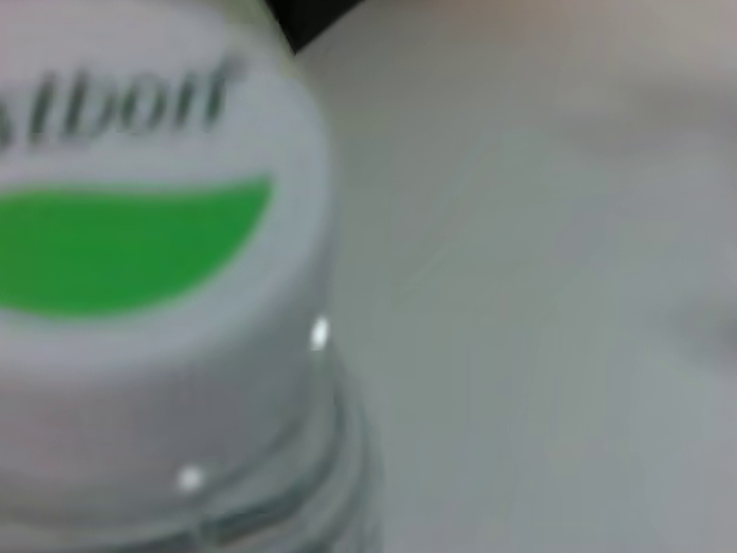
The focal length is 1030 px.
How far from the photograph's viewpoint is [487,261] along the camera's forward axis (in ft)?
0.93

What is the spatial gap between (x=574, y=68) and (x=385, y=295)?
10.6 centimetres

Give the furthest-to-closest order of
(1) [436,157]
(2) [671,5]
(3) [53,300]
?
(2) [671,5], (1) [436,157], (3) [53,300]

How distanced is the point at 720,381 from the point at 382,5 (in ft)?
0.50

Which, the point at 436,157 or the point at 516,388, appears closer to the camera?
the point at 516,388

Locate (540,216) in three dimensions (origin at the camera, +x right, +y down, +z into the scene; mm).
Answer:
(48, -17, 293)

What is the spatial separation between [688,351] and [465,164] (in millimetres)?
81

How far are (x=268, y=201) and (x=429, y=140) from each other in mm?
243

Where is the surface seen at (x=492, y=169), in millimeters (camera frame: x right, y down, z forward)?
(36, -31, 300)

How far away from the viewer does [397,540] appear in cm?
23.7

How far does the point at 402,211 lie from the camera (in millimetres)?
287

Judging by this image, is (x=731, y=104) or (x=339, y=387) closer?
(x=339, y=387)

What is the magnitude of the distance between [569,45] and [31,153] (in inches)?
11.41

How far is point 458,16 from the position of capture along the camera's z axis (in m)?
0.33

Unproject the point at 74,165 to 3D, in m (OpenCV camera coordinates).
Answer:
(-0.017, -0.006, 0.062)

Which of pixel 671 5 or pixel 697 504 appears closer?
pixel 697 504

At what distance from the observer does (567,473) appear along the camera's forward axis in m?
0.25

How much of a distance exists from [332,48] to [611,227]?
0.10m

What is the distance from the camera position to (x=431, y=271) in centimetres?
27.8

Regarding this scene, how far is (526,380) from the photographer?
0.868 feet

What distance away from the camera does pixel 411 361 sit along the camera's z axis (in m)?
0.26

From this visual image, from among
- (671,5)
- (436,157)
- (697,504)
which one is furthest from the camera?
(671,5)

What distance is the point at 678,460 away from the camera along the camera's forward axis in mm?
259
